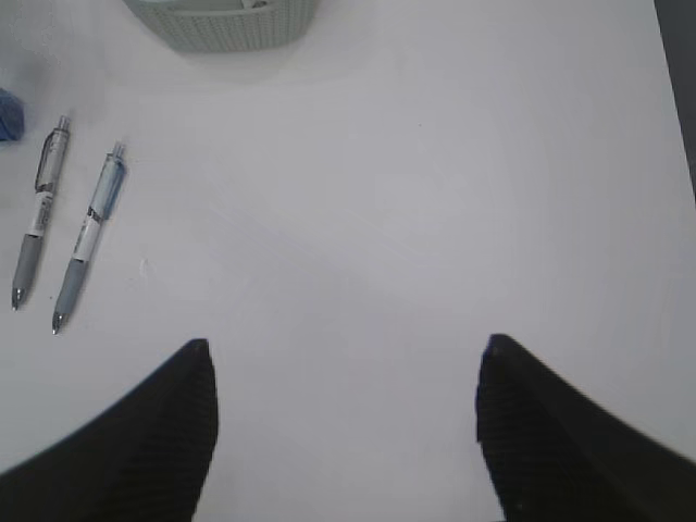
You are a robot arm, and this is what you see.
(1) Is the spot at pixel (625, 387) less than 200 mm out from the lens?
Solution: no
(2) Is the spot at pixel (114, 505) less than 40 mm out from the lens?
Solution: no
(3) Is the spot at pixel (380, 423) less than 200 mm out from the lens?
Solution: no
(4) Is the spot at pixel (282, 367) less than 180 mm out from the lens?
Solution: no
(5) Is the spot at pixel (141, 117) less than 220 mm out from the lens?
Solution: no
(6) Is the spot at pixel (150, 94) less than 600 mm out from the lens?
Solution: yes
(7) The spot at pixel (625, 387) from the spot at pixel (282, 367), distance? No need to be exact.
Solution: ~269 mm
(8) Quick one: depth of the spot at pixel (17, 61)? No need to be exact.
Solution: ~428 mm
